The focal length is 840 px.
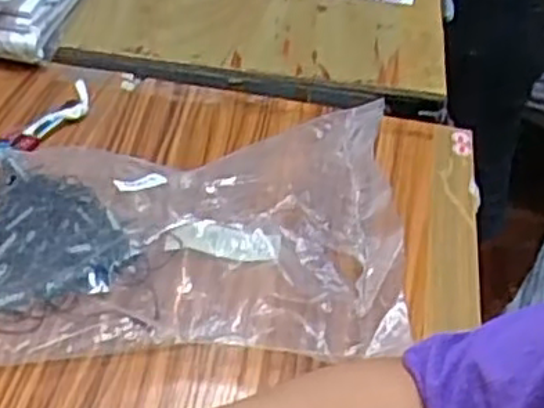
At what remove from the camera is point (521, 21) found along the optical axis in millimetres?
1174

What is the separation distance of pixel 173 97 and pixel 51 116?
0.110 m

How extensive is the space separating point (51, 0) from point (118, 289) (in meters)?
0.338

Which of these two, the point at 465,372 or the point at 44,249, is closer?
the point at 465,372

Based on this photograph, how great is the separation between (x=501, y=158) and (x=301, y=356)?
0.900 metres

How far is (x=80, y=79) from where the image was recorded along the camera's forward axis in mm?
720

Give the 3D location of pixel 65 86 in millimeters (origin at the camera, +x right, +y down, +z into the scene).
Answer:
(-176, -101, 710)

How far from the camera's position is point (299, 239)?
51.5 cm

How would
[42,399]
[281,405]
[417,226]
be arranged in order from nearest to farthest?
[281,405] → [42,399] → [417,226]

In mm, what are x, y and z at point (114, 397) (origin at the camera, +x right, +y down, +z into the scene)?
(-92, 113, 486)

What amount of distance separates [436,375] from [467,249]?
261mm

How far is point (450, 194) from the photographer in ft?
2.156

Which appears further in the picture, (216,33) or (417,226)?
(216,33)

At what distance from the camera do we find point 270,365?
513 mm

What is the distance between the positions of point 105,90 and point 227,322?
0.279m

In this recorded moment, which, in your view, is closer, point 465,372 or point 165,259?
point 465,372

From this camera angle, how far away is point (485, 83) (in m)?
1.227

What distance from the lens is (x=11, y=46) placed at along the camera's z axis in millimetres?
718

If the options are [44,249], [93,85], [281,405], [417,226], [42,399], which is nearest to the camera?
[281,405]

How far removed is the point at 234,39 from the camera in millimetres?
781

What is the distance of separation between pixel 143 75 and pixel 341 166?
248 millimetres

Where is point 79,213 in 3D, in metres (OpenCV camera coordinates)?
(-0.132, 0.007, 0.569)

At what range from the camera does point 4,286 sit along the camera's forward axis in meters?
0.523
